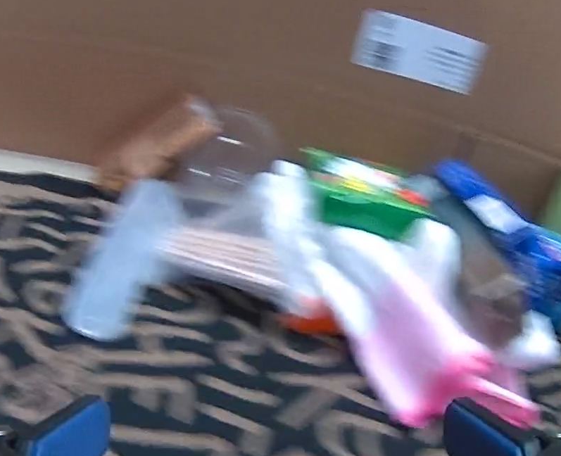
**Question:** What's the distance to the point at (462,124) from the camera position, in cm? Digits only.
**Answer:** 35.9

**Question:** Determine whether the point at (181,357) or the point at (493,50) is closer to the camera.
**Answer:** point at (181,357)

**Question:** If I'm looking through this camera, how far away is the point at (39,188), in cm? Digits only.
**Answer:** 30.8

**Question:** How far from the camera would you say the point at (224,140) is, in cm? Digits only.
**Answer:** 32.1

